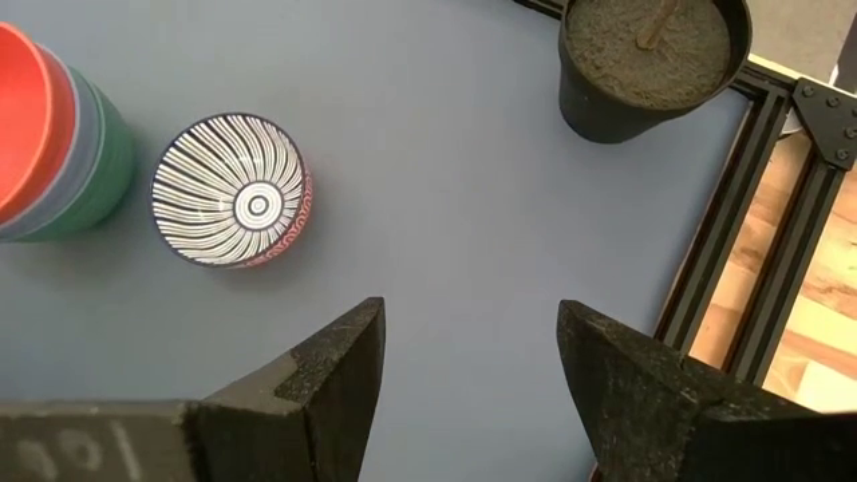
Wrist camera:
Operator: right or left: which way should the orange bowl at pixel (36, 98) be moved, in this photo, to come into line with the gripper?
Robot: right
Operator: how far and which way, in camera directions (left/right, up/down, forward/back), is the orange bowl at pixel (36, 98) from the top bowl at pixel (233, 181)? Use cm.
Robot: 11.2cm to the left, 5.0cm up, 5.4cm back
